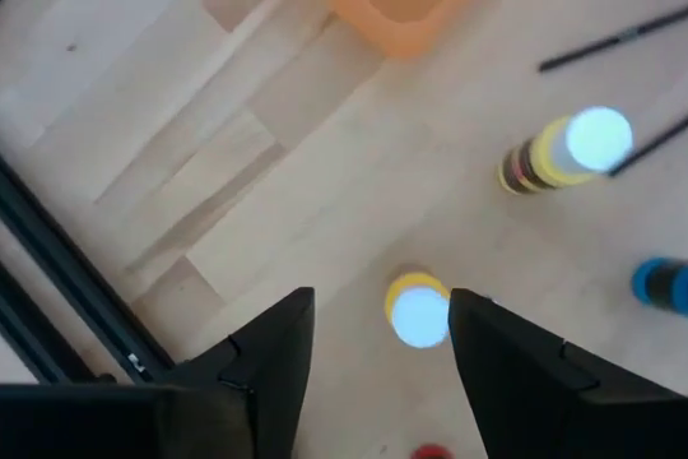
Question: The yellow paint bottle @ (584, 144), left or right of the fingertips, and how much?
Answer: right 9.3 cm

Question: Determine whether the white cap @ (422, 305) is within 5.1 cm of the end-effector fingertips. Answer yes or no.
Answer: no

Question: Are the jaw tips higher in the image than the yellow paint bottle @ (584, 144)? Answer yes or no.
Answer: no

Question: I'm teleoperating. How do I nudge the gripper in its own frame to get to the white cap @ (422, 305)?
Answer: right 2.5 cm; down 3.8 cm; forward 6.6 cm

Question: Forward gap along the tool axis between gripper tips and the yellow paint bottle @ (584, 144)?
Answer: roughly 8.1 cm

